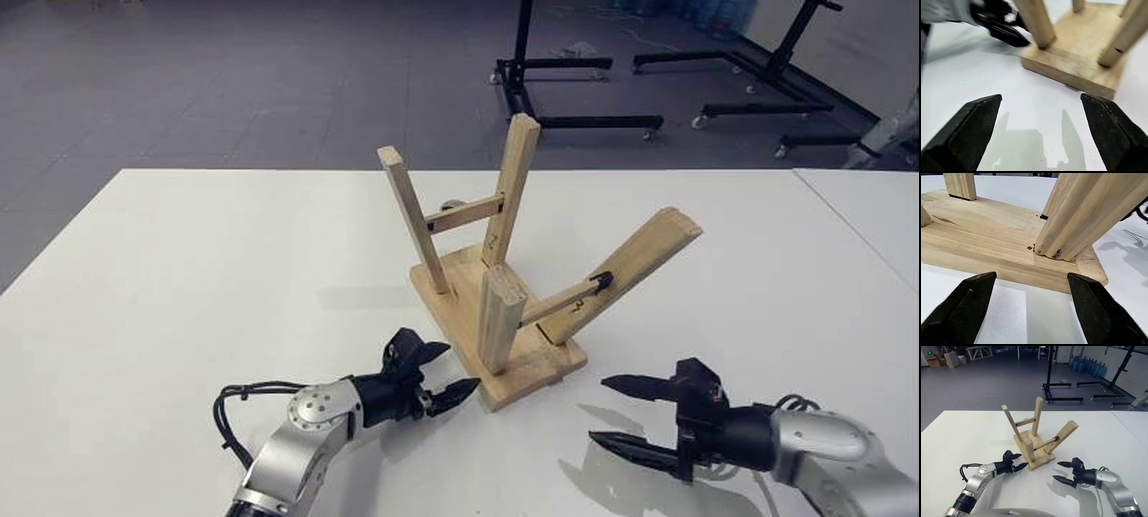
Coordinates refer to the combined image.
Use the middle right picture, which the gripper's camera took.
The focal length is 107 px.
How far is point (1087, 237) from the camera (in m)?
0.101
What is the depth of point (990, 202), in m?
0.186
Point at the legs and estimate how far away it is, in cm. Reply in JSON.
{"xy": [1087, 215], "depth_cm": 8.3}
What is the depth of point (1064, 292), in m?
0.124
